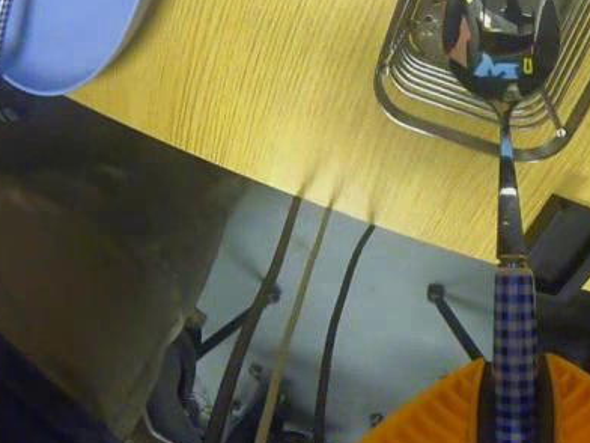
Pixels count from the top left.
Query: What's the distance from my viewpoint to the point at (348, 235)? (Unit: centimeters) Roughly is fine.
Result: 130 centimeters
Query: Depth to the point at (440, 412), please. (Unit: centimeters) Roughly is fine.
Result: 11 centimeters
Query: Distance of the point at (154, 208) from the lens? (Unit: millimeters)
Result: 479 millimeters
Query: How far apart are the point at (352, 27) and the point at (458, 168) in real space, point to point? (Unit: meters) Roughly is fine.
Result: 0.12 meters
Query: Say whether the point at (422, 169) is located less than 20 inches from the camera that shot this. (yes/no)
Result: yes
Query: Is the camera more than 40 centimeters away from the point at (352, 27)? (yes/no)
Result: no
